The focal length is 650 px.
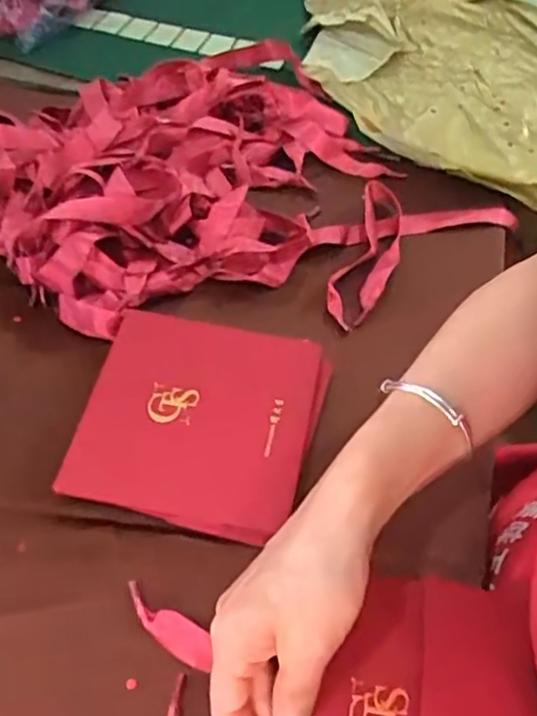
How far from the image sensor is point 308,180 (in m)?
0.583

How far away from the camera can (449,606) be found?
347 mm

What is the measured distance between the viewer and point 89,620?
0.372 metres

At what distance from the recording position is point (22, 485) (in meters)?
0.418

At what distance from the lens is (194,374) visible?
43.4cm

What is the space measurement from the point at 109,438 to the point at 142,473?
3.1 cm

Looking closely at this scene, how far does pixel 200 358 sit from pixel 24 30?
0.465 m

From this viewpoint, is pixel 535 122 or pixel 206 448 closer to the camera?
pixel 206 448

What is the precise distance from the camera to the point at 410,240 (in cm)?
54.0

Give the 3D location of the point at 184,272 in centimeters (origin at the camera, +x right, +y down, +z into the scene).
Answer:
(-6.5, -6.6, 51.7)

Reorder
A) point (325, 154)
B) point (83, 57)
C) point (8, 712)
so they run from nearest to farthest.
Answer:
point (8, 712)
point (325, 154)
point (83, 57)

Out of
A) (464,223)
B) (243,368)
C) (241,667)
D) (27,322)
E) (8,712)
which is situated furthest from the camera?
(464,223)

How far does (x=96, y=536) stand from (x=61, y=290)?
18.6 centimetres

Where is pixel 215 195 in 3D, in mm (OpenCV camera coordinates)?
(-42, -133, 540)

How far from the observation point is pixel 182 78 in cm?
61.1

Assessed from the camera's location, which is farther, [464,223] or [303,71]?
[303,71]

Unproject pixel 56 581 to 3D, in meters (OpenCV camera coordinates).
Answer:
(-0.120, 0.128, 0.379)

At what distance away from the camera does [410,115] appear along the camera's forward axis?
61.7cm

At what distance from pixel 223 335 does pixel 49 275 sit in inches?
5.22

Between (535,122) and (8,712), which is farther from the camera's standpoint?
(535,122)

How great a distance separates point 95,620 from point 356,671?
15.0 centimetres

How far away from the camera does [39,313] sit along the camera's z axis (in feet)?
1.641

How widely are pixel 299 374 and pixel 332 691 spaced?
0.197 metres
